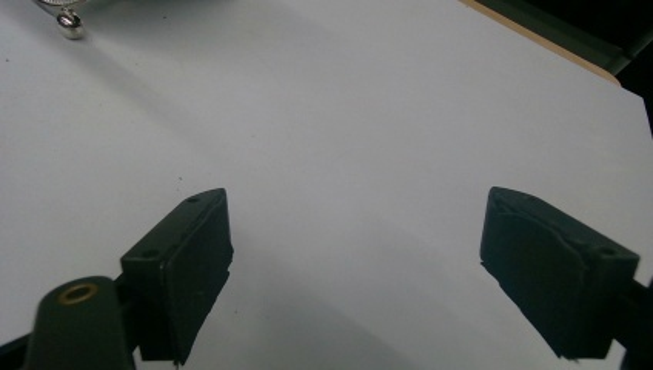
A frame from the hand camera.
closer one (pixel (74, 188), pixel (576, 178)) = Pixel (74, 188)
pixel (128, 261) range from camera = 61 millimetres
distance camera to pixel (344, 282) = 133 millimetres
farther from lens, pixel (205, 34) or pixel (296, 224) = Pixel (205, 34)
